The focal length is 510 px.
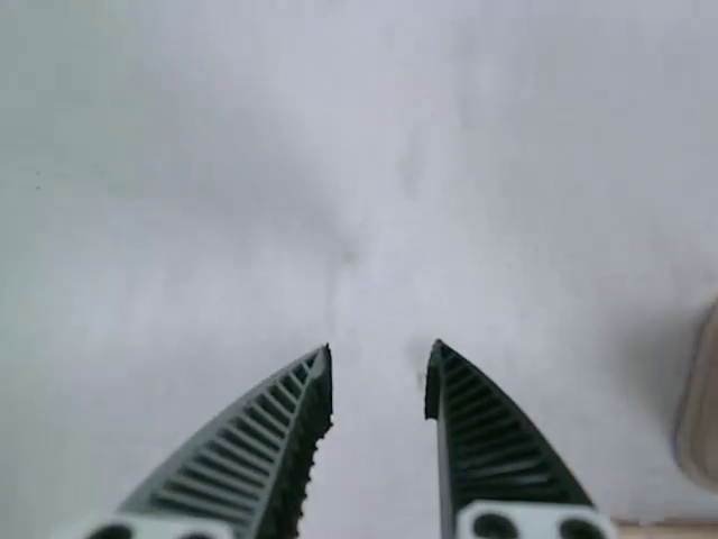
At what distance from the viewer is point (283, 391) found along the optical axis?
0.359ft

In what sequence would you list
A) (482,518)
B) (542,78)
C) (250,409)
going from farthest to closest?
(542,78) > (250,409) > (482,518)

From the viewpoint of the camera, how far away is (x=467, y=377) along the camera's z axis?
112mm

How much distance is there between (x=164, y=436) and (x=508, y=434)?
5.11 inches

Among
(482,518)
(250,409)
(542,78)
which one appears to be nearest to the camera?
(482,518)

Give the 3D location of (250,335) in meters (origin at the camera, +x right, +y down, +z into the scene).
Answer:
(-0.036, 0.022, 0.171)

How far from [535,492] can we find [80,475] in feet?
0.551

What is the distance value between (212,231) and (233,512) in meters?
0.108

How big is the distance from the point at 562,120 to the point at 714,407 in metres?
0.113

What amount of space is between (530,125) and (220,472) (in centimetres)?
13.3

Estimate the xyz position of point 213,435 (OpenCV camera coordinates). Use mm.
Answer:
(-27, 31, 96)

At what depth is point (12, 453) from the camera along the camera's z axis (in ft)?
0.593

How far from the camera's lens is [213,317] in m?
0.172

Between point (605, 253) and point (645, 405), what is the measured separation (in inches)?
2.24

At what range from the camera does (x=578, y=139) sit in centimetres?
15.8

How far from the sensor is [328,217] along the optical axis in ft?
0.542

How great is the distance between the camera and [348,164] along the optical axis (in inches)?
6.39

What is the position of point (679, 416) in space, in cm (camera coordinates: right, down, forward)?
(11.3, 5.1, 17.9)

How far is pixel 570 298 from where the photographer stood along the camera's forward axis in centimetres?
17.1

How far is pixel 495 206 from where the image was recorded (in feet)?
0.542

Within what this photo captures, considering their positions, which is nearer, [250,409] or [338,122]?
[250,409]

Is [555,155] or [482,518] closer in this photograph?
[482,518]
